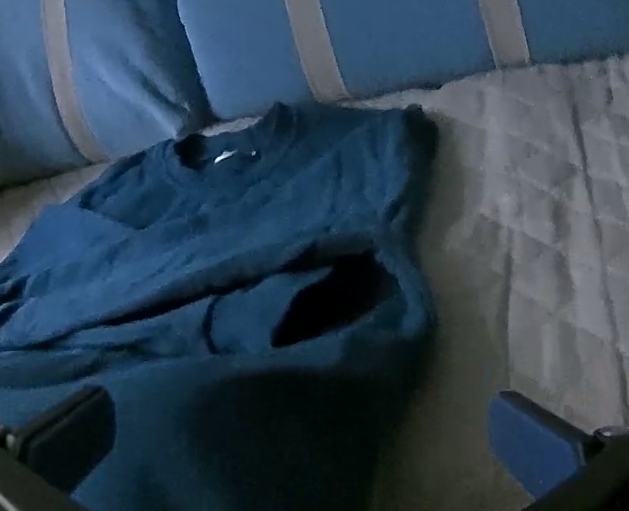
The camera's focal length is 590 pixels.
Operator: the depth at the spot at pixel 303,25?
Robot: The spot at pixel 303,25 lies at roughly 25.5 inches from the camera.
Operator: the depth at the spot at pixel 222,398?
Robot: The spot at pixel 222,398 lies at roughly 9.2 inches from the camera.
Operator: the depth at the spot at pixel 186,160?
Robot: The spot at pixel 186,160 lies at roughly 26.8 inches from the camera.
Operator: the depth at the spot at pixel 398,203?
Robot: The spot at pixel 398,203 lies at roughly 17.2 inches from the camera.
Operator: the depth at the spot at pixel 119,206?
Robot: The spot at pixel 119,206 lies at roughly 25.0 inches from the camera.
